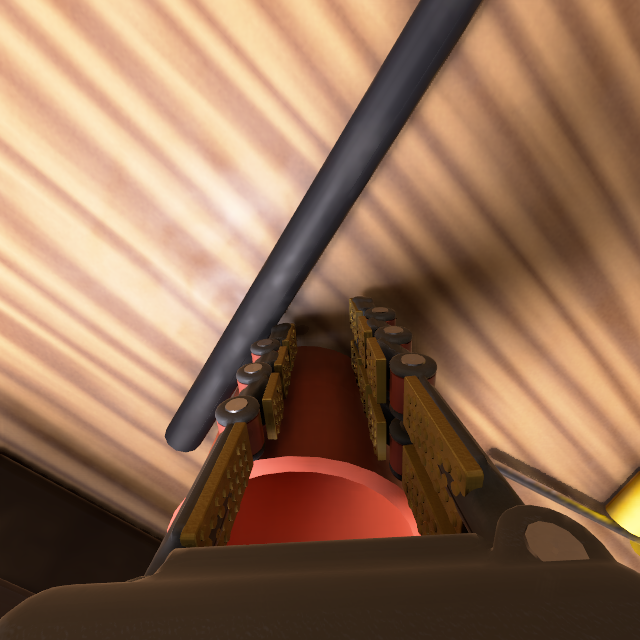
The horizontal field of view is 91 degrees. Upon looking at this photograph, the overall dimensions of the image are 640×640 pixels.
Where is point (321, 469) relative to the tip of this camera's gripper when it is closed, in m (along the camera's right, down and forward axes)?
(-0.001, 0.038, -0.055)

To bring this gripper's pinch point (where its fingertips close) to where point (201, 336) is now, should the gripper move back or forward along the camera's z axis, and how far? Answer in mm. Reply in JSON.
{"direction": "forward", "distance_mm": 35}

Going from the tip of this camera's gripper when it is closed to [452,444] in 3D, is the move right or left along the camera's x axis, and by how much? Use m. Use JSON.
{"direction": "right", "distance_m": 0.027}

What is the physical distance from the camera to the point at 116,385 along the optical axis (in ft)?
0.709

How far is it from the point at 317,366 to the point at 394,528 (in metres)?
0.089

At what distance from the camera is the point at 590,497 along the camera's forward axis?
0.838 feet

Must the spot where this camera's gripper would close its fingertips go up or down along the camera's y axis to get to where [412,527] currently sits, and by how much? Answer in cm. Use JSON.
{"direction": "down", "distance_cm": 6.6}

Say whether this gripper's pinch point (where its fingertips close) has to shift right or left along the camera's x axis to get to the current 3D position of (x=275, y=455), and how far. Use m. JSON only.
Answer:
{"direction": "left", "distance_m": 0.018}

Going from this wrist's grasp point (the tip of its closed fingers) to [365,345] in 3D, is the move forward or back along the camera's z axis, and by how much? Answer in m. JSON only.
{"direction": "back", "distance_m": 0.035}

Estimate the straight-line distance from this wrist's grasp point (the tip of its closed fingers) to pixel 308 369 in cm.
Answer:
1.5

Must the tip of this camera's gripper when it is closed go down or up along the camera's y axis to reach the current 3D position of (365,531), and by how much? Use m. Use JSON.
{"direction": "down", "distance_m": 0.102}

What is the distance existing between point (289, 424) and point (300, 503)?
0.353 feet

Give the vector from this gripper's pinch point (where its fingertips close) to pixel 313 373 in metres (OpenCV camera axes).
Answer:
(-0.005, 0.013, 0.002)

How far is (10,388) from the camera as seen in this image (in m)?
0.217

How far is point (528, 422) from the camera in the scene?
229mm

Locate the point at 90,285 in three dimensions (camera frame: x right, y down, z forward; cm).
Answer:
(-14.0, -2.1, 19.1)

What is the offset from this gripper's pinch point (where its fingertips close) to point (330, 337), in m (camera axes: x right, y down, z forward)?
(0.005, -0.005, 0.036)

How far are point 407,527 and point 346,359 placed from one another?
92 mm

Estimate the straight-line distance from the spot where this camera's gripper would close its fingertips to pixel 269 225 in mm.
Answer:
77

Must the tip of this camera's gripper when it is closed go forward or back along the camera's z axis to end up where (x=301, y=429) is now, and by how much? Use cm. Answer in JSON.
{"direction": "back", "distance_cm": 4.0}
